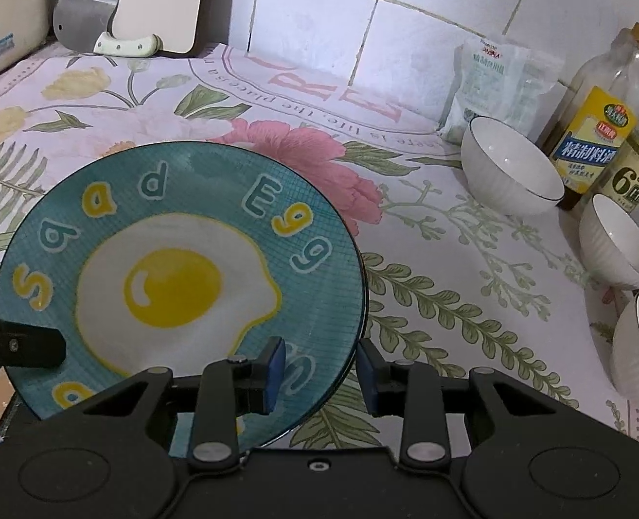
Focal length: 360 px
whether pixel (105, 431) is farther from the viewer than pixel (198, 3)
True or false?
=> False
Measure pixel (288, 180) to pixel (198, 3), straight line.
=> 32 centimetres
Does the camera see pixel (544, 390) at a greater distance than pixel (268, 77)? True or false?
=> False
